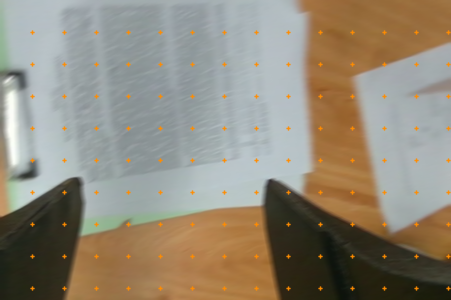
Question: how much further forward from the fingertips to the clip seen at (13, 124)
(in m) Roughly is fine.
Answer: 0.15 m

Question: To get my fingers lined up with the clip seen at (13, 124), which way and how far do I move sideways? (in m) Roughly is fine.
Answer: 0.15 m left

